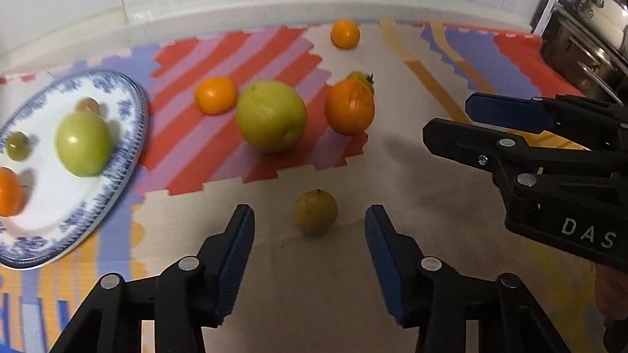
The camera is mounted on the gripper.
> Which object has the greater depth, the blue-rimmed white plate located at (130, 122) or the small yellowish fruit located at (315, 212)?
blue-rimmed white plate
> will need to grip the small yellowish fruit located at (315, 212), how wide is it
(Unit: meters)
0.028
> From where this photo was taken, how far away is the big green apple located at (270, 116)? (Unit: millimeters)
175
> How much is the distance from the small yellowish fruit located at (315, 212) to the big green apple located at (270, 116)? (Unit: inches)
2.6
